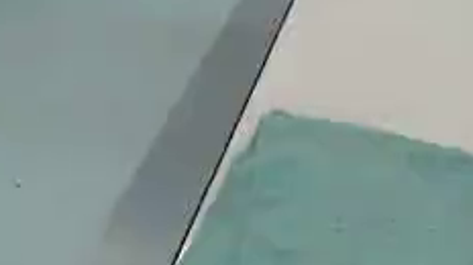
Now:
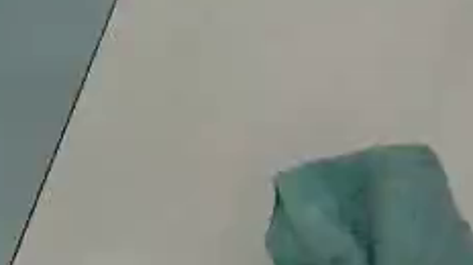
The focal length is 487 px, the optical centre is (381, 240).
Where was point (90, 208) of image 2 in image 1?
[309, 105]
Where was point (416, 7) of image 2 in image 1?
out of view
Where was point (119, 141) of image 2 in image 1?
[336, 48]
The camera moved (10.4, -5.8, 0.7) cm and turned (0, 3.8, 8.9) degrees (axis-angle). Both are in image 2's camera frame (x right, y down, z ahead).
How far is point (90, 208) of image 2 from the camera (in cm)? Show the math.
Same point in image 1: (309, 105)
Lens distortion: small
Corrected for the turn = (309, 105) rotated by (0, -3.8, -8.9) degrees = (255, 119)
Disparity in x = 255 - 90 = 165 px
Pixels from centre = 255 - 381 = -126 px
Depth = (focal length * move right - pixels from centre * move ahead) / disparity = (487 * 10.4 - (-126) * 0.7) / 165 = (5064.8 - (-88.2)) / 165 = 5153 / 165 = 31.2 cm
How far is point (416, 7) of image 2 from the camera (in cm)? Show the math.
Same point in image 1: out of view, so can't triangulate
Depth by eye: about 37.2 cm
